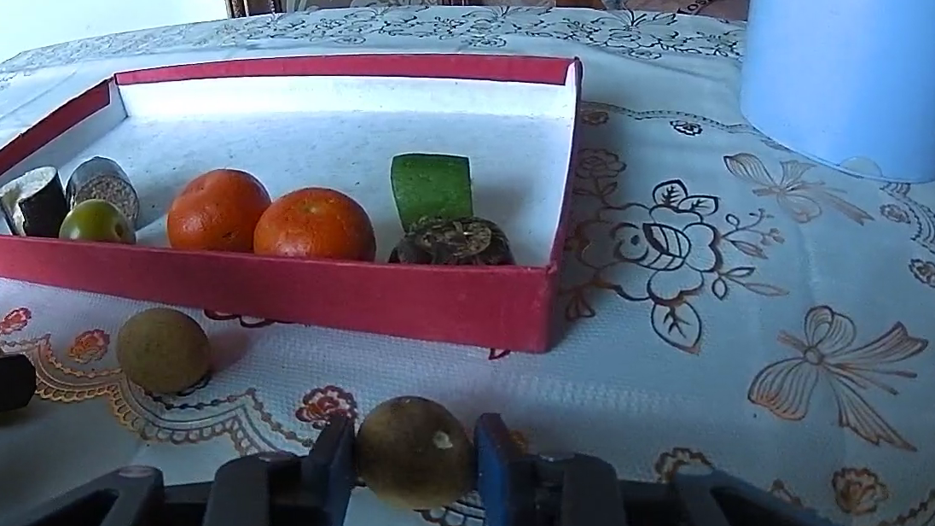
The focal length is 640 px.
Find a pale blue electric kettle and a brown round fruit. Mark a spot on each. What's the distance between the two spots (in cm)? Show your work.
Pale blue electric kettle: at (869, 50), depth ≈ 25.1 cm
Brown round fruit: at (415, 455), depth ≈ 13.1 cm
Gap across the image ≈ 28.1 cm
Depth gap = 25.1 − 13.1 = 12.0 cm
Total distance = √(gap across the image² + depth gap²) = √(28.1² + 12.0²) = 30.6 cm
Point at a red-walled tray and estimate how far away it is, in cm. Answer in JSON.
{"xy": [292, 119], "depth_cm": 36.9}
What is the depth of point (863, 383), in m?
0.166
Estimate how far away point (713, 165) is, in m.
0.289
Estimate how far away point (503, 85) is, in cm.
33.6
